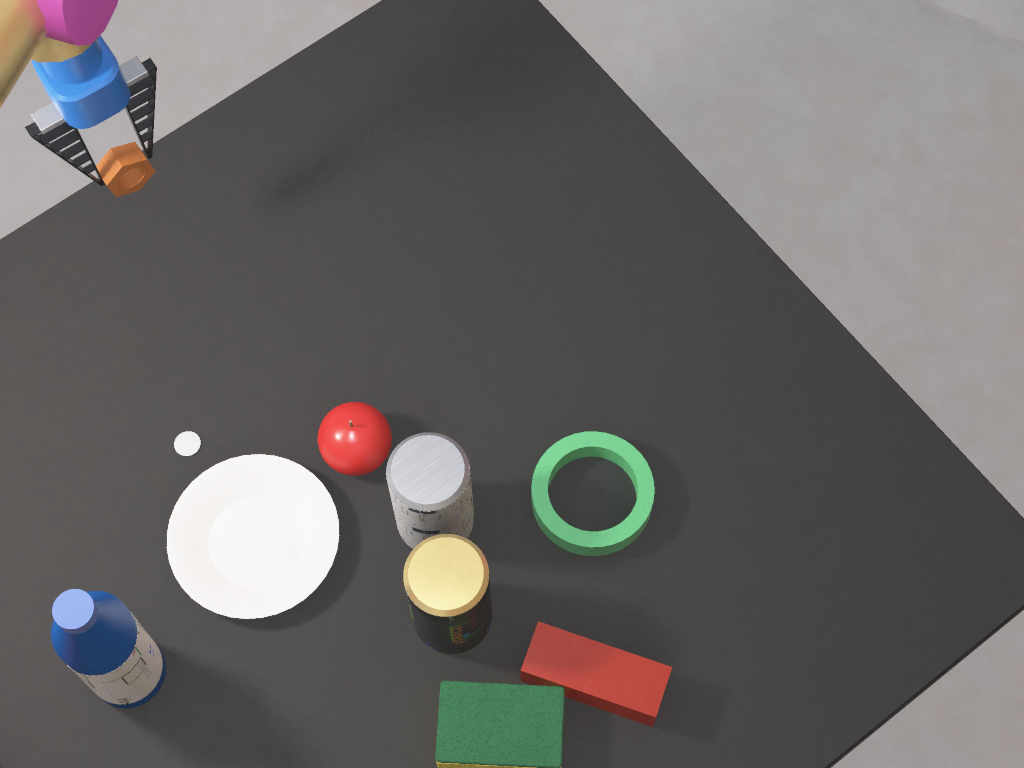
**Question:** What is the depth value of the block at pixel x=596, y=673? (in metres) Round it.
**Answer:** 1.4 m

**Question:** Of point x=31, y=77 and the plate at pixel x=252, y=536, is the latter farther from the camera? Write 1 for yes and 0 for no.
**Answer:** 0

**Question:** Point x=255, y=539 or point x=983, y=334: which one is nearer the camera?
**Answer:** point x=255, y=539

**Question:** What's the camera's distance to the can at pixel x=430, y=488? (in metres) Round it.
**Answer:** 1.3 m

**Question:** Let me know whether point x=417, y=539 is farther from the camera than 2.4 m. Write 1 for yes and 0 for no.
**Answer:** 0

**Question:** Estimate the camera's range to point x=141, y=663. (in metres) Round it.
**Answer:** 1.3 m

